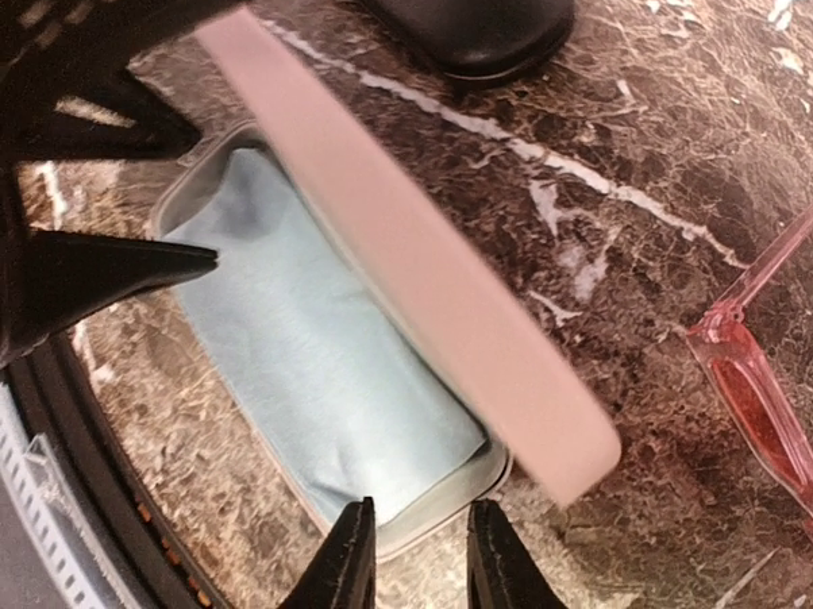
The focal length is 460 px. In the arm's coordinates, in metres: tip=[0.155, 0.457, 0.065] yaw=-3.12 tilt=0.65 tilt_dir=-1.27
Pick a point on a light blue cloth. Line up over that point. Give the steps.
Light blue cloth: at (358, 420)
Spot straight below the gripper: (454, 472)
Gap right in the picture ≈ -0.033 m
Gap up in the picture ≈ 0.017 m
Picture right, in the arm's axes = (cos(yaw), sin(yaw)) = (cos(-3.12), sin(-3.12)) = (-1.000, -0.022)
Picture up, in the arm's axes = (-sin(yaw), cos(yaw)) = (0.022, -1.000)
Move = gap right · picture right + gap up · picture up = -0.033 · (-1.000, -0.022) + 0.017 · (0.022, -1.000) = (0.033, -0.016) m
Target = tip + move = (0.155, 0.457) + (0.033, -0.016) = (0.188, 0.441) m
Length of the move = √(0.033² + (-0.016)²) = 0.037 m
Already lined up (within 0.02 m)? 0.037 ≥ 0.02, so no
